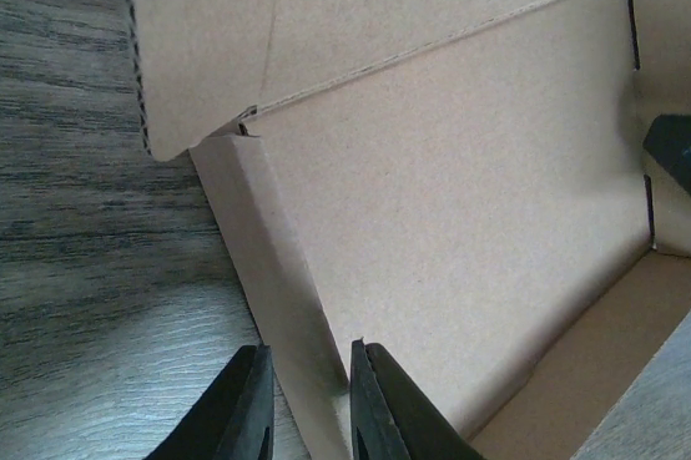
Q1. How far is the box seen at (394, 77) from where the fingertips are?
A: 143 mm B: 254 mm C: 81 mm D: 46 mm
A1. C

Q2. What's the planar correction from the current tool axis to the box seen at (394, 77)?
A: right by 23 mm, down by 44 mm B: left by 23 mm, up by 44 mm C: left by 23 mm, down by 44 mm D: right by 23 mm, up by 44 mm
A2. D

